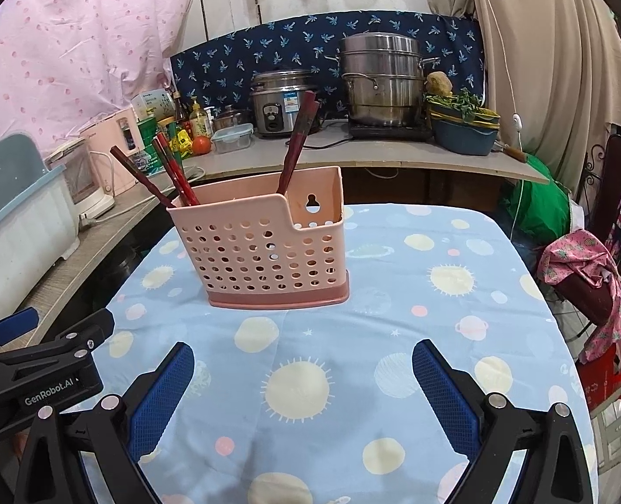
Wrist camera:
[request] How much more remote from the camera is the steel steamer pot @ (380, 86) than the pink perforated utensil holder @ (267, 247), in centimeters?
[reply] approximately 42.1 centimeters
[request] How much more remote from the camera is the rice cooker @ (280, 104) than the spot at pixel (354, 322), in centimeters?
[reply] approximately 55.3 centimeters
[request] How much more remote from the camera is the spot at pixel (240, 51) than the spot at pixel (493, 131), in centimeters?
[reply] approximately 34.1 centimeters
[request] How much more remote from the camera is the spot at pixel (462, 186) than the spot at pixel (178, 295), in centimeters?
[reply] approximately 37.6 centimeters
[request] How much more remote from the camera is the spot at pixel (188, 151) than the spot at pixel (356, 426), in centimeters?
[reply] approximately 73.6 centimeters
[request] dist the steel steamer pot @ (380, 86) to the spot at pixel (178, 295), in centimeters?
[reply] approximately 77.9 centimeters
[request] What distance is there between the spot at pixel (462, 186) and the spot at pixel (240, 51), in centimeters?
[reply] approximately 107.8 centimeters
